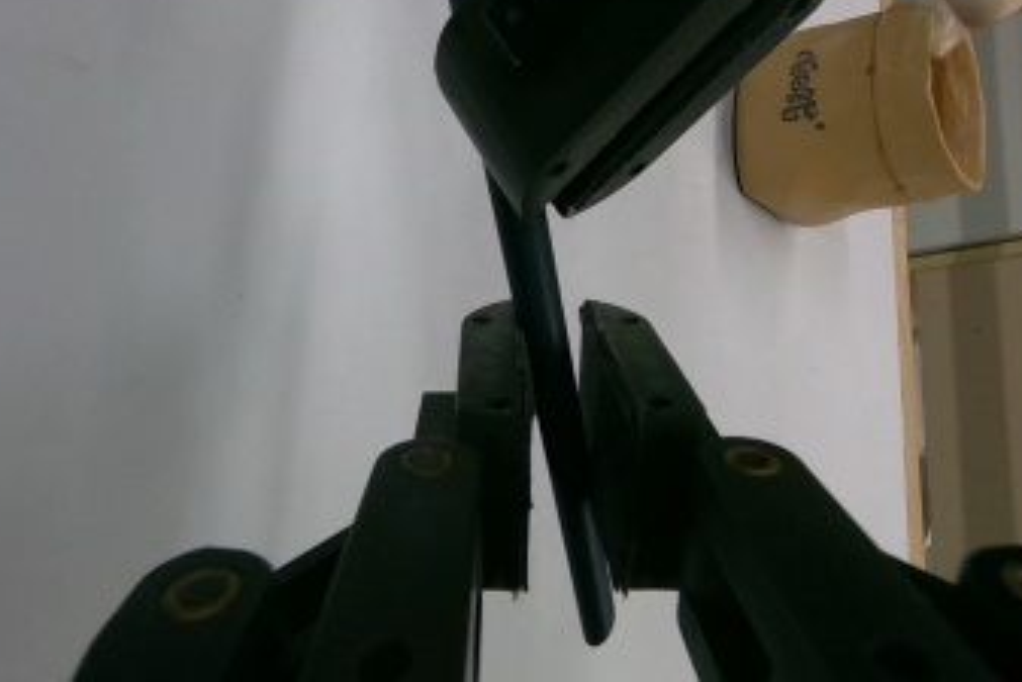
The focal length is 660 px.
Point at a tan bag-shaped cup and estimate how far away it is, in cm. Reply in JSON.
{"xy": [856, 110], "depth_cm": 24.7}
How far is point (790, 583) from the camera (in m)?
0.05
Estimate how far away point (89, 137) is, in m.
0.12
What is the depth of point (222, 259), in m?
0.14
